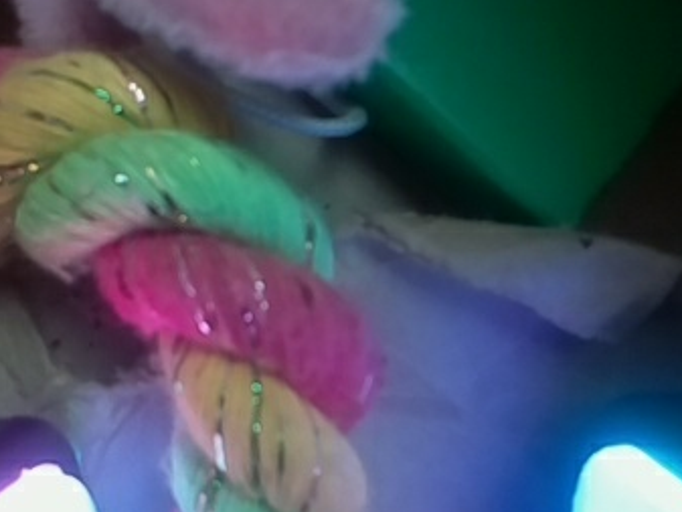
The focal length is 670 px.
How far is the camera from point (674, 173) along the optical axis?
69mm

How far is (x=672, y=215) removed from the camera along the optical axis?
7.0cm

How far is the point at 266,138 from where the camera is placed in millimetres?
62

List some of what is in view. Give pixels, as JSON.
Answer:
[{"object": "rope", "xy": [207, 318]}, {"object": "green block", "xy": [510, 15]}]

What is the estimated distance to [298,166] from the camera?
0.205ft
